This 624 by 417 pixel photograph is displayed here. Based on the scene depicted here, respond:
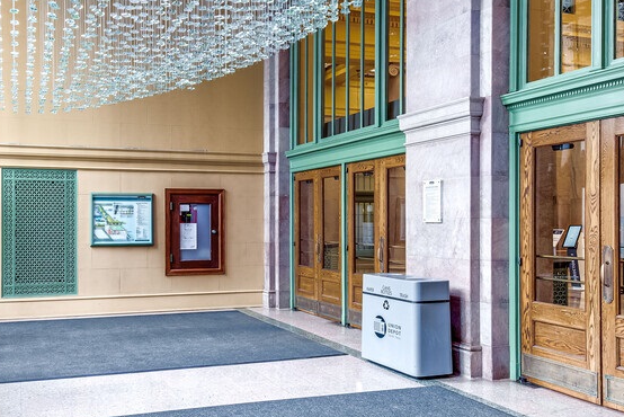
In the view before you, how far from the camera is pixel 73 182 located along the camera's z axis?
32.5 feet

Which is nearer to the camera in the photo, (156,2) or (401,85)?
(156,2)

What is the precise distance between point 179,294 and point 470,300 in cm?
573

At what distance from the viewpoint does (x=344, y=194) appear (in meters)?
9.28

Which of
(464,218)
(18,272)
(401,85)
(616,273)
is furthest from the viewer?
(18,272)

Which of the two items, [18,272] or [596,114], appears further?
[18,272]

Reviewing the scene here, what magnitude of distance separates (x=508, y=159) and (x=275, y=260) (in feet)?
18.0

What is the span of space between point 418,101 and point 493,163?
118cm

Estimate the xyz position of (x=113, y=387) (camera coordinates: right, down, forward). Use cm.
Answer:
(-175, 157, 554)

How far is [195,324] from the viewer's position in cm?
931

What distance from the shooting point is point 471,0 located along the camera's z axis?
625 centimetres

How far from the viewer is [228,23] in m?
6.18

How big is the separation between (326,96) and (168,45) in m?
3.74

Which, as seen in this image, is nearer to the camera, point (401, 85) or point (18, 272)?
point (401, 85)

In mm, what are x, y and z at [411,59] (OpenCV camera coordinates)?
(1006, -1558, 7046)

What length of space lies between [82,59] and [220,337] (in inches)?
151

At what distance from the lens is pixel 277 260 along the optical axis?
11012 mm

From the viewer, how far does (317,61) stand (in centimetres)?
1027

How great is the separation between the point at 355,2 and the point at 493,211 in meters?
2.25

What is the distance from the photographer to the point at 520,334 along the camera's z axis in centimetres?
620

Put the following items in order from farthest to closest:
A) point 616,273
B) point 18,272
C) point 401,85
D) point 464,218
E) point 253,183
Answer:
point 253,183, point 18,272, point 401,85, point 464,218, point 616,273

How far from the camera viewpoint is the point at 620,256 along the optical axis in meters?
5.34

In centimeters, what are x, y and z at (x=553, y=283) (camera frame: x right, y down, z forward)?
(205, 65, 594)
